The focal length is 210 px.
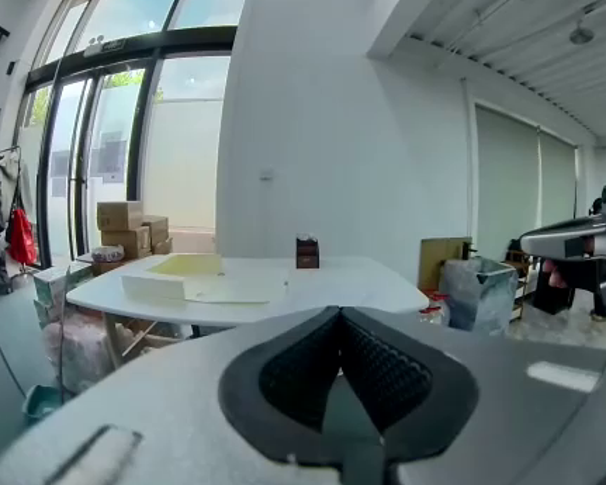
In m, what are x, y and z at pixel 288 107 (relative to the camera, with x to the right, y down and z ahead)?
(-0.135, -1.028, 1.435)

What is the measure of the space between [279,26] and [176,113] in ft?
4.065

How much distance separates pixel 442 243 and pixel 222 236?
6.147 ft

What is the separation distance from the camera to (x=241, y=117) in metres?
1.433

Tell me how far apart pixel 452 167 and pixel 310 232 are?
1.459m

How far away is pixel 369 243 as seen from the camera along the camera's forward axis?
1687 millimetres

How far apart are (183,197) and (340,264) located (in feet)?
5.235

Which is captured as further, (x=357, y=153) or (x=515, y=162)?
(x=515, y=162)

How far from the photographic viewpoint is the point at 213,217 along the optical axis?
6.100 ft

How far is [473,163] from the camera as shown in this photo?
1.589 metres

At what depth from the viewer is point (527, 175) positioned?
174.0 cm

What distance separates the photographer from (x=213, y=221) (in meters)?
1.867

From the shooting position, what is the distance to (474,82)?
4.573 ft

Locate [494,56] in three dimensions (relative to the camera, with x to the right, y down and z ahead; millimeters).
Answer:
(1938, -1853, 1115)

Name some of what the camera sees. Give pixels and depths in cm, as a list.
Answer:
- table (305, 277): 83.0 cm

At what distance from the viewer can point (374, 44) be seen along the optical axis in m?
1.202

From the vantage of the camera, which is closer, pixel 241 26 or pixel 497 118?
pixel 241 26

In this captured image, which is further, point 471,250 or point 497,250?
point 497,250
